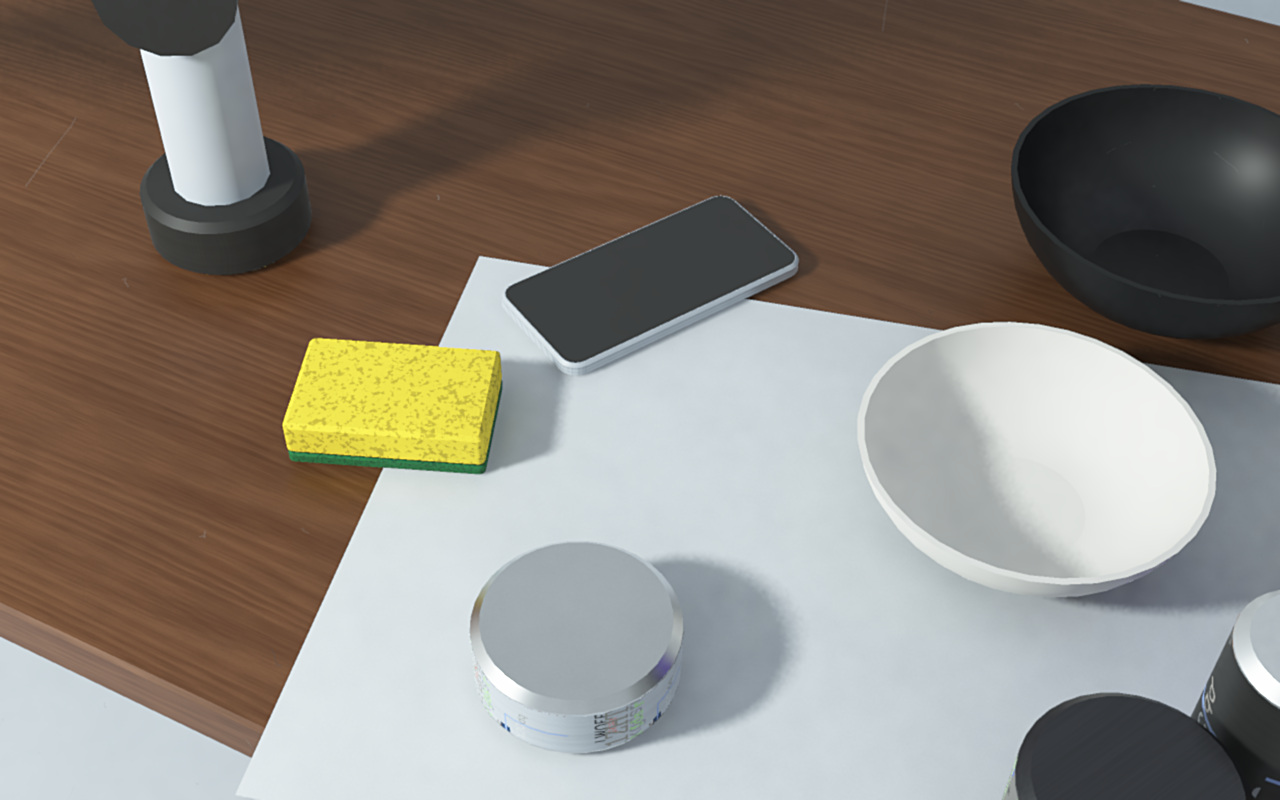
The extra depth of the bowl @ 1157,207 over the sponge @ 395,406 is 136 millimeters.
The estimated depth of the phone @ 647,284 from the camera is 808 millimeters.
The distance from the sponge @ 395,406 to the bowl @ 1157,207 is 428 millimeters.
